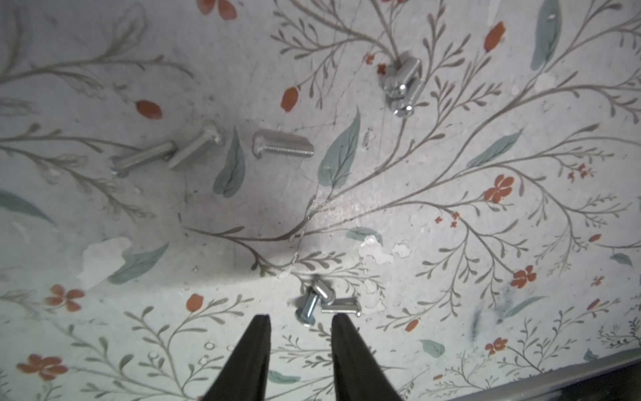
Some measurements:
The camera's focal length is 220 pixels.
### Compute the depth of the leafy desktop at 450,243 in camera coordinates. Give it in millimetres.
126mm or so.

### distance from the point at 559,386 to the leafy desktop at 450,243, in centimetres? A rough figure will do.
I get 23cm.

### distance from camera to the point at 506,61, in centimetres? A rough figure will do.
The point at 506,61 sits about 9cm away.

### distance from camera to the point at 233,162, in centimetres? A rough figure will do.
Depth: 9cm.

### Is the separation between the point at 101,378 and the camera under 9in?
yep

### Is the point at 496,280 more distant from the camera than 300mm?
nope

